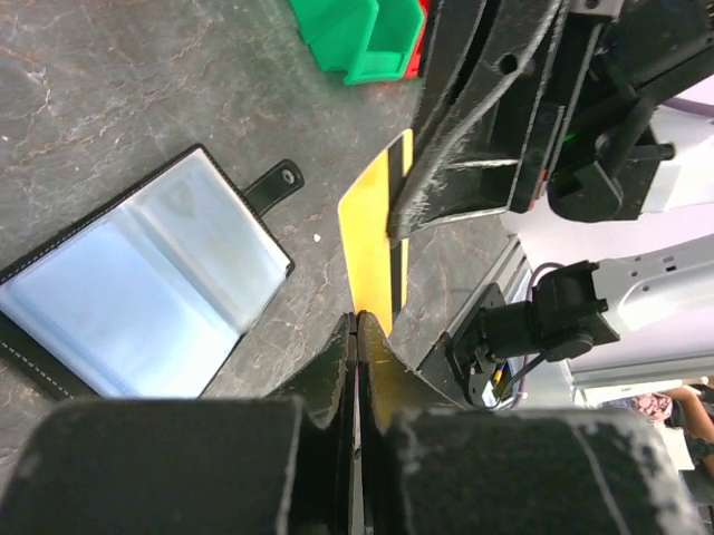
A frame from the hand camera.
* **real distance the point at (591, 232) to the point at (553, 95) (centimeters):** 61
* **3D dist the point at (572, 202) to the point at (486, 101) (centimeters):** 16
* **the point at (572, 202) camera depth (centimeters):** 29
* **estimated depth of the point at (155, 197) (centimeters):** 23
